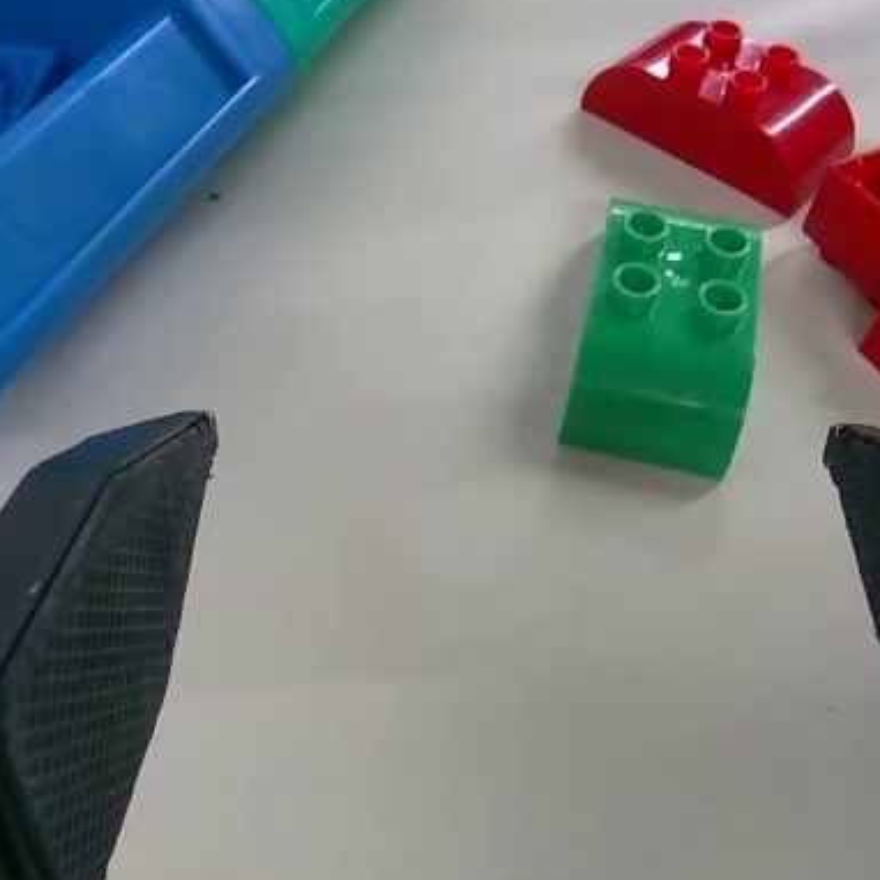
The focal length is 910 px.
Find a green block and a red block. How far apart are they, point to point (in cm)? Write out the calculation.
Green block: pixel (666, 365), depth ≈ 16.9 cm
Red block: pixel (731, 107), depth ≈ 22.1 cm
Gap across the image ≈ 7.1 cm
Depth gap = 22.1 - 16.9 = 5.2 cm
Straight-line distance = √(gap across the image² + depth gap²) = √(7.1² + 5.2²) = 8.8 cm
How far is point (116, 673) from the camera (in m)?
0.073
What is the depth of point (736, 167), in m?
0.226
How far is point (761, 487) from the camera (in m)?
0.174
